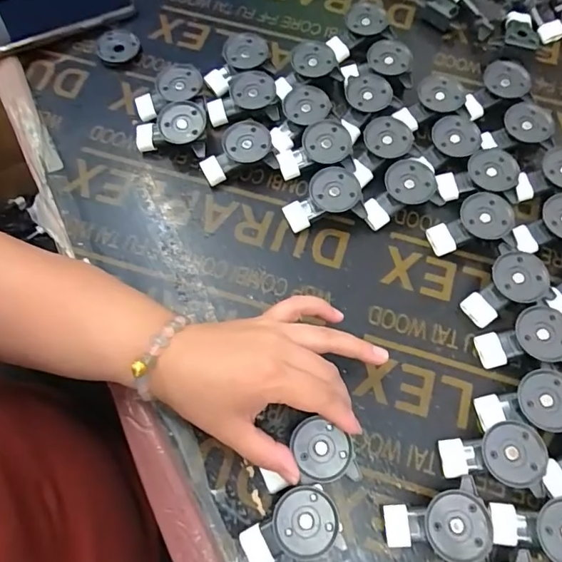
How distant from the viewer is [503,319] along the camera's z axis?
378 millimetres

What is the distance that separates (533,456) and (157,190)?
366mm

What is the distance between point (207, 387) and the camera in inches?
11.93

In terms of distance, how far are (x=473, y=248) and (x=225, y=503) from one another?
0.29m

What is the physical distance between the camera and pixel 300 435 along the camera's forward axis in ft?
1.08

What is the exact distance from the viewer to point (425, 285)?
0.40m

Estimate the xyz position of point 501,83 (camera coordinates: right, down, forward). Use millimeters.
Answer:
(210, -189, 450)

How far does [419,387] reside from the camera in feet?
1.21

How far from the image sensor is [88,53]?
48.2 centimetres

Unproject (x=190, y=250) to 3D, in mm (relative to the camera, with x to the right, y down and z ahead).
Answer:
(-79, -26, 410)

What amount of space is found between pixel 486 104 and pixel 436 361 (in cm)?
26.0

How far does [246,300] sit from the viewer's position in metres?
0.39

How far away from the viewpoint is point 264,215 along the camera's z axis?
0.42 m

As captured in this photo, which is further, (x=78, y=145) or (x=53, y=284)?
(x=78, y=145)

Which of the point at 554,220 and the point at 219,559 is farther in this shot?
the point at 554,220

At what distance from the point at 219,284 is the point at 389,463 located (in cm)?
19.4

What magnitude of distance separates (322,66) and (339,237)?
0.17m

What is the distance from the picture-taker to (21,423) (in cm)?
34.0

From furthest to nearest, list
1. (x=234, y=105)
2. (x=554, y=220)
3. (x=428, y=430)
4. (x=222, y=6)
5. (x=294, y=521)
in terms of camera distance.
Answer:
(x=222, y=6)
(x=234, y=105)
(x=554, y=220)
(x=428, y=430)
(x=294, y=521)

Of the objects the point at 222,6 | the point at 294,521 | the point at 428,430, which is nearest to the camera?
the point at 294,521

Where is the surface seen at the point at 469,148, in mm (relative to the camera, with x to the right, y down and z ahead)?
(171, -120, 429)

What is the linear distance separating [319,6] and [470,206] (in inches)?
11.45

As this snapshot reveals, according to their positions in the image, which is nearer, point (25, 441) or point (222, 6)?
point (25, 441)
